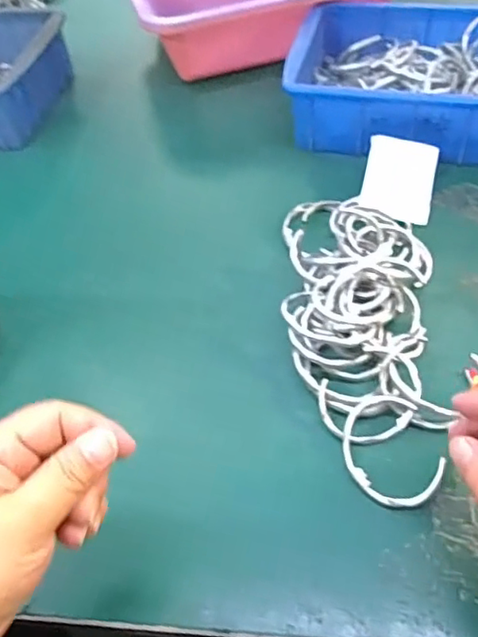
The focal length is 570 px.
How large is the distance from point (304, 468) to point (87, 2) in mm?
748

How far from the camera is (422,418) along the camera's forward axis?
1.198 feet

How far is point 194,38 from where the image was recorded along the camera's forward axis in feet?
1.928

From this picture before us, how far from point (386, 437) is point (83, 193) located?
0.371 metres

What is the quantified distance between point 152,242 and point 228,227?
0.225ft

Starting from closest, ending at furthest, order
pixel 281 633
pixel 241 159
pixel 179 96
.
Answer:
pixel 281 633
pixel 241 159
pixel 179 96

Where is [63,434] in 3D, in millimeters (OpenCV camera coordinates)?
(-80, 53, 267)

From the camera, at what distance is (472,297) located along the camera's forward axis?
0.425 metres

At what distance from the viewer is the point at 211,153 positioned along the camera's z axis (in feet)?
1.928

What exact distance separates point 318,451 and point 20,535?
18.3 centimetres

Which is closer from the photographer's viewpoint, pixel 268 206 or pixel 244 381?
pixel 244 381

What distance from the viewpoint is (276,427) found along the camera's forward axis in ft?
1.234

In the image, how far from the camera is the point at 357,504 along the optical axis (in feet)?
1.101

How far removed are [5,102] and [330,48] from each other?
1.139 ft

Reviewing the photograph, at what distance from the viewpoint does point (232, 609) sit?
1.031ft

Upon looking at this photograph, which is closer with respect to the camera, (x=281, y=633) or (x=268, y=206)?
(x=281, y=633)

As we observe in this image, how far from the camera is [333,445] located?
358 mm

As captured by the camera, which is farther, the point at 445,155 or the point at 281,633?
the point at 445,155

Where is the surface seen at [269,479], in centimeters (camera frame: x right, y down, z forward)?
(1.9, 9.9, 35.4)

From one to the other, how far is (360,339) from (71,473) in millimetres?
210

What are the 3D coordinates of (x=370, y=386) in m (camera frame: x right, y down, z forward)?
(0.089, 0.046, 0.384)

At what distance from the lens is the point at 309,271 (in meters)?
0.437

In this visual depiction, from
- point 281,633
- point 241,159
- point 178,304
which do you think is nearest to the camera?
point 281,633
